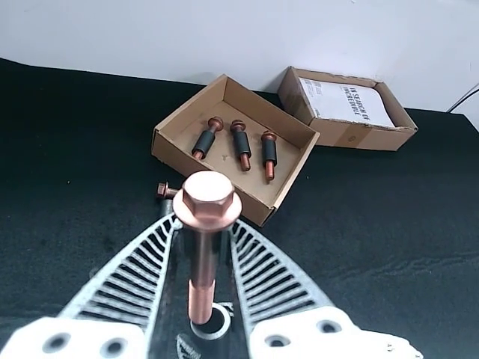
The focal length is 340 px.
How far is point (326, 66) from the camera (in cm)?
61.9
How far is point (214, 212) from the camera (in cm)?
11.2
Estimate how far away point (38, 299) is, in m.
0.299
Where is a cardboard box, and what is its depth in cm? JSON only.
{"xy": [340, 134], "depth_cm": 52.6}
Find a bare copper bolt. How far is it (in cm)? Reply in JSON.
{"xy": [162, 194], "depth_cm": 39.6}
